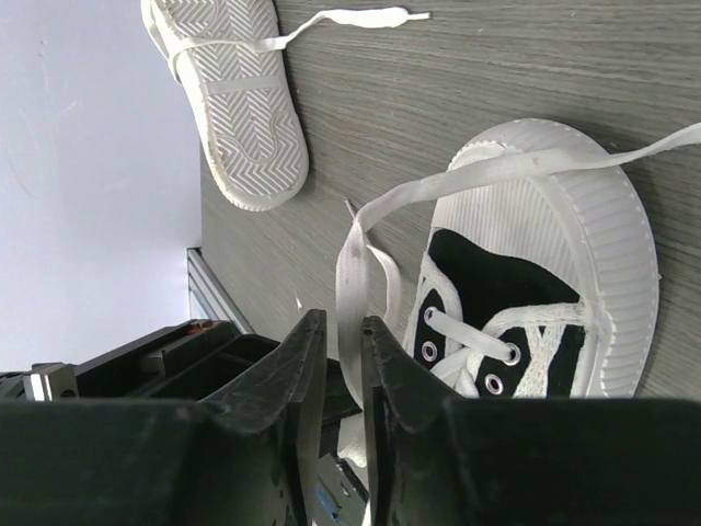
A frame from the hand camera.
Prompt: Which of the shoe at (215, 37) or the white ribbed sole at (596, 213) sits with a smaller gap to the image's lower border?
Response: the white ribbed sole

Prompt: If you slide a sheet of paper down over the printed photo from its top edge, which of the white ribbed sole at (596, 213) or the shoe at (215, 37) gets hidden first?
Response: the shoe

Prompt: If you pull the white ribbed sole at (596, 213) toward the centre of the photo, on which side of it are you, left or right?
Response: left

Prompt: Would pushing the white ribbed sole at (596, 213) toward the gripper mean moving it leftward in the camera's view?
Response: yes

